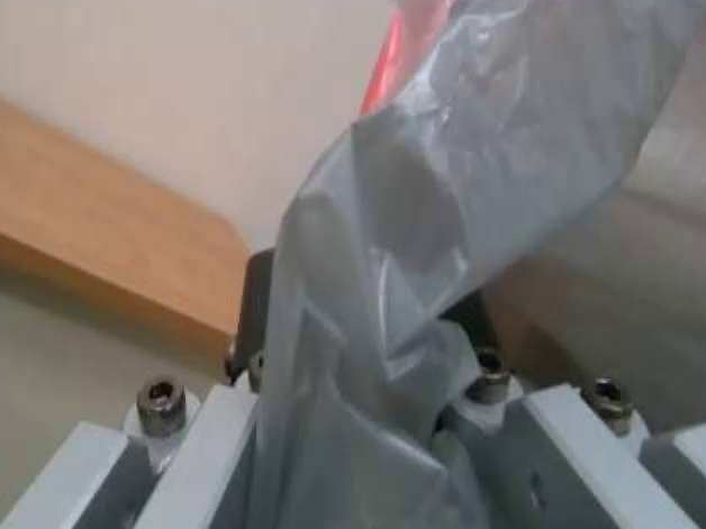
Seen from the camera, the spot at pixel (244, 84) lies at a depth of 0.64 meters.
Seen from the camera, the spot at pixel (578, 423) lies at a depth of 0.09 meters.
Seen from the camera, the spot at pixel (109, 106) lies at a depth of 0.58 meters.
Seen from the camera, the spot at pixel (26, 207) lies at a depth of 0.33 meters.
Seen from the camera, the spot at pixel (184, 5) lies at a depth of 0.59 meters.
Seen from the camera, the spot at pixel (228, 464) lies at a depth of 0.08 meters.
